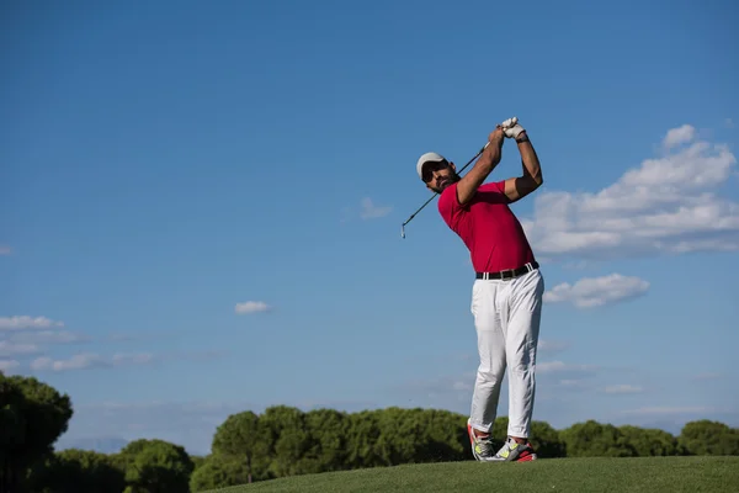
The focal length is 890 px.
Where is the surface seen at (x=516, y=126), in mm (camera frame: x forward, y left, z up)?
(10562, -1743, 1422)

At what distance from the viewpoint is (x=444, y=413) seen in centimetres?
6341

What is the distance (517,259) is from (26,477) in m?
47.1

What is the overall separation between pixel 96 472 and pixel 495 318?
53.0m

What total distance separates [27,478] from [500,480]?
47.5 meters

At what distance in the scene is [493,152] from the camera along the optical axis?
10.3 meters

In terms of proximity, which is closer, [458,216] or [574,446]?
[458,216]

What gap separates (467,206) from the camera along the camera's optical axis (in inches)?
419

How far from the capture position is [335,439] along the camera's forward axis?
190 feet

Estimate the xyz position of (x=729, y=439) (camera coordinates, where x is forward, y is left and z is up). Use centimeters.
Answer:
(7081, -2861, -1531)

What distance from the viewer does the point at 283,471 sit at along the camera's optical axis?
58.1 meters

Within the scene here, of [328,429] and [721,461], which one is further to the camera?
[328,429]

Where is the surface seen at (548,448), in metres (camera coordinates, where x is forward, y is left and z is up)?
(68.25, -13.71, -15.41)

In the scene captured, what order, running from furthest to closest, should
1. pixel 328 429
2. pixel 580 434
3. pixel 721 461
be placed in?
pixel 580 434, pixel 328 429, pixel 721 461

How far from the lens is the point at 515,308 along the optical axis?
10.4m

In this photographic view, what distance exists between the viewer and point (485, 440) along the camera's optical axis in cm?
1127

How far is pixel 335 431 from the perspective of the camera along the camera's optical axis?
192 ft

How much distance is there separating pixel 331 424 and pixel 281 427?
334cm

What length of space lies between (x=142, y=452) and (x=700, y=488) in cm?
6312

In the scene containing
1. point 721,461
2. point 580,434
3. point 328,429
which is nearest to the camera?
point 721,461

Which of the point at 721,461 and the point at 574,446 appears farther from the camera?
the point at 574,446

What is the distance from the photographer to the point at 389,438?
58.8 m

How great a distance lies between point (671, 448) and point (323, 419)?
31950mm
